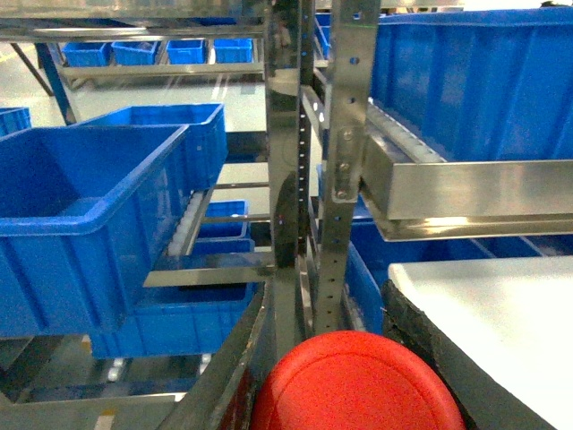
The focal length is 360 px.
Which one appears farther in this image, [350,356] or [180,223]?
[180,223]

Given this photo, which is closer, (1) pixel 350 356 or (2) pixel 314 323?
(1) pixel 350 356

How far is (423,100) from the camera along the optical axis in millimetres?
537

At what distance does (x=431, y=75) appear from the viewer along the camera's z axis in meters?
0.493

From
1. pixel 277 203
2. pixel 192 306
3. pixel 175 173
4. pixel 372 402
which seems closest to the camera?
pixel 372 402

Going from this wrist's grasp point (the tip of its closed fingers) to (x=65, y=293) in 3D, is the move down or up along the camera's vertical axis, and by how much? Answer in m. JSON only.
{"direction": "down", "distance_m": 0.059}

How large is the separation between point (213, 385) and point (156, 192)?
577mm

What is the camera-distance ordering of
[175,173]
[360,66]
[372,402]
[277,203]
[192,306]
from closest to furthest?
1. [372,402]
2. [360,66]
3. [277,203]
4. [175,173]
5. [192,306]

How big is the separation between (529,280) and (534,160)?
0.624 ft

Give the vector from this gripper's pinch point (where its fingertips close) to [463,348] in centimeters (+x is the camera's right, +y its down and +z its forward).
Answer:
(19.1, 12.6, 32.5)

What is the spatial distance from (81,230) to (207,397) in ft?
1.246

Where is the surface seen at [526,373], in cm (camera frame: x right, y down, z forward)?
(26.1, 16.9, 40.3)

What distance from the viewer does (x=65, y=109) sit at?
3.700 ft

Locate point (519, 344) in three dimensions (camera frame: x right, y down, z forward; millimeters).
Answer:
(270, 146, 431)

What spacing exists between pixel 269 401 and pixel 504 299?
505mm

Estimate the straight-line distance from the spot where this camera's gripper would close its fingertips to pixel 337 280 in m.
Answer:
0.616

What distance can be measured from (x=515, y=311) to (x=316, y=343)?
19.48 inches

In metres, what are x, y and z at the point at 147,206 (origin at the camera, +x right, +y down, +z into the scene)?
(-0.224, -0.025, 0.554)

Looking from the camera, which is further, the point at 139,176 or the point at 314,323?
the point at 314,323

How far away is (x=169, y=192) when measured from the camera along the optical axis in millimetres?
686

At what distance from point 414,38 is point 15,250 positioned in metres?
0.590

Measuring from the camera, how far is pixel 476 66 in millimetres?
391

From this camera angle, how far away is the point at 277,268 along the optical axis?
0.628m

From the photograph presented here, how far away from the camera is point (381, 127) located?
58.0 centimetres

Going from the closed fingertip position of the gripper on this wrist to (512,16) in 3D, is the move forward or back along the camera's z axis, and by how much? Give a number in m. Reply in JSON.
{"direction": "forward", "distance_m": 0.243}

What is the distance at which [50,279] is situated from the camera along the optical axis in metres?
0.406

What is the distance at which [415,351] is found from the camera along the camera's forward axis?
7.2cm
